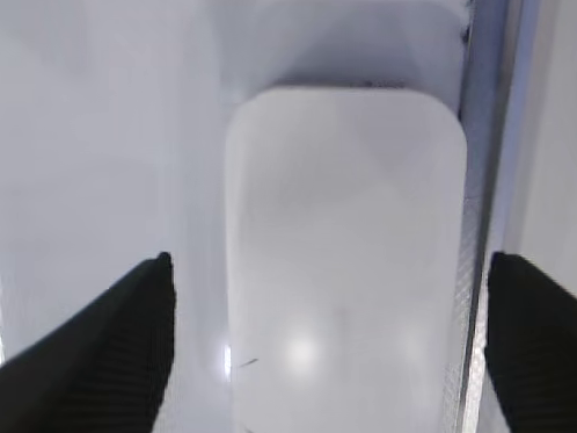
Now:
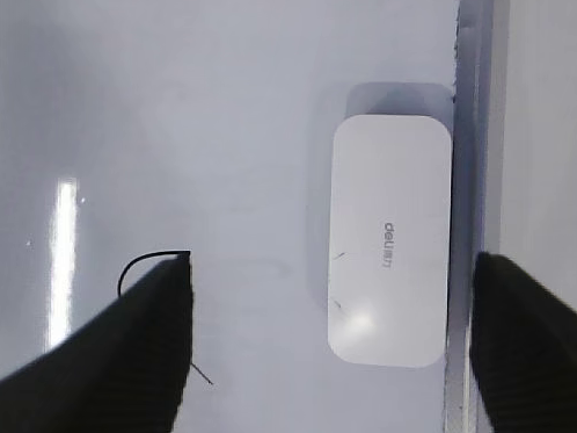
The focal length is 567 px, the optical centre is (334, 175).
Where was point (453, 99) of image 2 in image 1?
[464, 37]
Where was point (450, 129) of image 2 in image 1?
[454, 97]
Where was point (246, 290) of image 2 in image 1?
hidden
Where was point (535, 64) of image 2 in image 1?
out of view
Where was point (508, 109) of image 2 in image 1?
[561, 53]
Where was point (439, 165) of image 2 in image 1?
[443, 198]
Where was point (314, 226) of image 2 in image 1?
[204, 266]
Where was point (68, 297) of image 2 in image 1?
out of view
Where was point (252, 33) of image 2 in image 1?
out of view
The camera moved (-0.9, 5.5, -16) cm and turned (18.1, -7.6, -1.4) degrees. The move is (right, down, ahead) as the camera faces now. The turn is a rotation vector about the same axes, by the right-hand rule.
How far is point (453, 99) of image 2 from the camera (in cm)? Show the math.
In image 1: (464, 37)
Lens distortion: small
Without the rotation = (464, 37) rotated by (-18.1, 7.6, 1.4) degrees = (543, 221)
Shift in y = 221 - 99 = 122 px
Pixels from centre = 221 - 175 = 46 px
Depth = (focal length · move down - pixels from centre · move ahead) / shift = (567 · 5.5 - 46 · (-16)) / 122 = (3118.5 - (-736)) / 122 = 3854.5 / 122 = 31.6 cm
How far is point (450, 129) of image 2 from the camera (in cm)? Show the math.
In image 1: (454, 97)
Lens distortion: small
Without the rotation = (454, 97) rotated by (-18.1, 7.6, 1.4) degrees = (537, 283)
Shift in y = 283 - 129 = 154 px
Pixels from centre = 283 - 175 = 108 px
Depth = (focal length · move down - pixels from centre · move ahead) / shift = (567 · 5.5 - 108 · (-16)) / 154 = (3118.5 - (-1728)) / 154 = 4846.5 / 154 = 31.5 cm
